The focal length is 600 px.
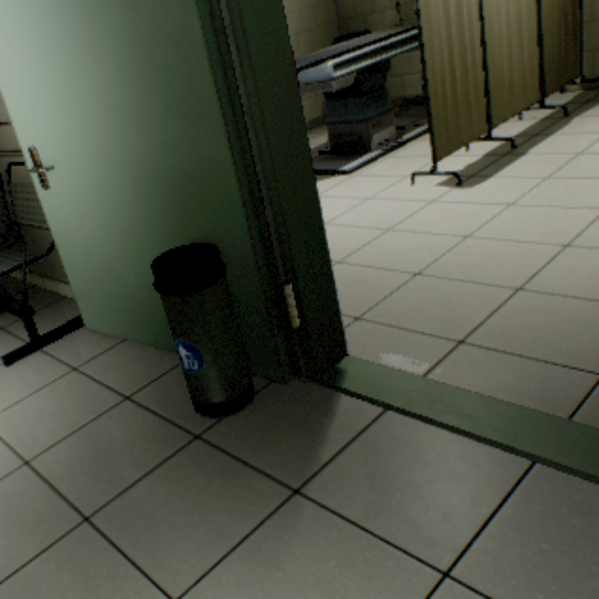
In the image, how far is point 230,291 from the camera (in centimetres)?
237

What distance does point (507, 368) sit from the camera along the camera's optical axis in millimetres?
2376

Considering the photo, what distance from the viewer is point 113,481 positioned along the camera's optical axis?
2113mm

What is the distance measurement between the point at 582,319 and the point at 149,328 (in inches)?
72.2

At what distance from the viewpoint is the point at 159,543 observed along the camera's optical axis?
1.83 metres

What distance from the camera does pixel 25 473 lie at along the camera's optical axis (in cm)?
222

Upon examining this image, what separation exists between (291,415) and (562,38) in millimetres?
4822

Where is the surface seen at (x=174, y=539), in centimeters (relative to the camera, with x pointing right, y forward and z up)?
(-39, 184, -73)

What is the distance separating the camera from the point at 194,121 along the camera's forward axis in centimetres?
206

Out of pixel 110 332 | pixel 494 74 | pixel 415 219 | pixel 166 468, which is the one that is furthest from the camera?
pixel 494 74

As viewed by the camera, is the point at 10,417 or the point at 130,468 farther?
the point at 10,417

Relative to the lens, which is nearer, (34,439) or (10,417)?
(34,439)

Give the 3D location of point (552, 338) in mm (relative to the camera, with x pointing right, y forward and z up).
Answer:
(928, 2508, -141)

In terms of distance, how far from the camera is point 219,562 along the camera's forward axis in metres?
1.74

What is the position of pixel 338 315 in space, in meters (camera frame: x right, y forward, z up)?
(0.13, 2.48, -0.06)

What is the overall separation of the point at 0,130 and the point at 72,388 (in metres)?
1.74

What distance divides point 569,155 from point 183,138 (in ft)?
10.7

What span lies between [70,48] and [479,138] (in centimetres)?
356

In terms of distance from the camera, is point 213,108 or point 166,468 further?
point 166,468

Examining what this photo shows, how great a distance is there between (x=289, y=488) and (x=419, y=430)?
19.1 inches

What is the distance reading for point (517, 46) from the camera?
502 cm

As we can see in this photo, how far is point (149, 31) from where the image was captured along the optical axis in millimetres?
1986

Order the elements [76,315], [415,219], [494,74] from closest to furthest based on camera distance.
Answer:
[76,315]
[415,219]
[494,74]
